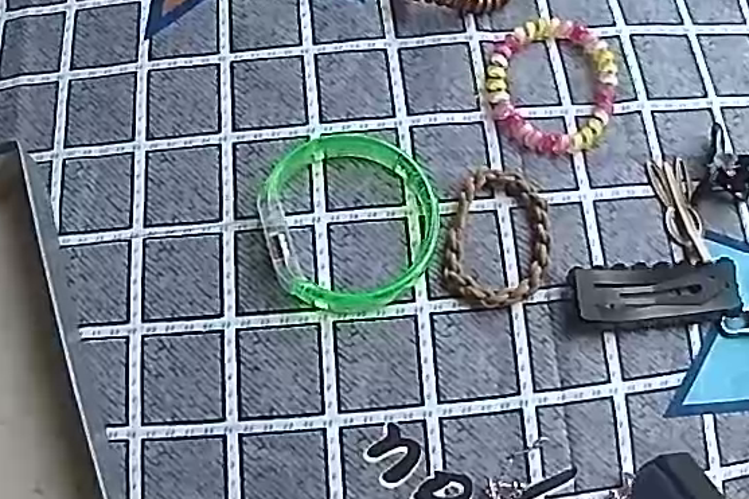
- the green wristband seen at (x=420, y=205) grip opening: 76 millimeters
